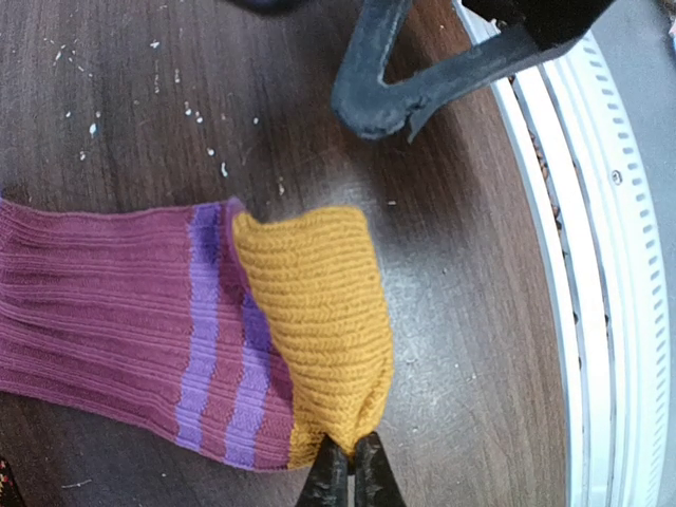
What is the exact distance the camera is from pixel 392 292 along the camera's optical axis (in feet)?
0.46

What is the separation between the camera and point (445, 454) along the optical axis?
0.14 meters

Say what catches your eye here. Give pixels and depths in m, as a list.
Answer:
- dark table (127, 117): 0.115 m
- magenta sock (95, 296): 0.107 m

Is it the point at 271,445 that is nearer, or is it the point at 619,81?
the point at 271,445

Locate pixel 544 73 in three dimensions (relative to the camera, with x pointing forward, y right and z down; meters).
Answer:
(0.170, 0.118, -0.114)

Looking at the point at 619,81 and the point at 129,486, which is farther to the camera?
the point at 619,81

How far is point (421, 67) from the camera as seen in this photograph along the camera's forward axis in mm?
149

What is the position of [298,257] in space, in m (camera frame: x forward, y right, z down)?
(0.080, -0.011, -0.002)

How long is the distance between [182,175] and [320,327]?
84 mm

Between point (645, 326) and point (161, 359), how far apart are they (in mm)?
283

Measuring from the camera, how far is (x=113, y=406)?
107 mm

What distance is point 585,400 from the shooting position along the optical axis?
0.17m

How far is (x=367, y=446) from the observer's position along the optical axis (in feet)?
0.27

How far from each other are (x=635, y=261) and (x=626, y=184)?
0.169 feet

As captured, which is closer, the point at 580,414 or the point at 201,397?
the point at 201,397

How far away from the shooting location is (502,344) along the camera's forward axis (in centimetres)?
15.3

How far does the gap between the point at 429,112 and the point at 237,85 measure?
85mm

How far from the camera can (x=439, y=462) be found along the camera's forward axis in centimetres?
14.3
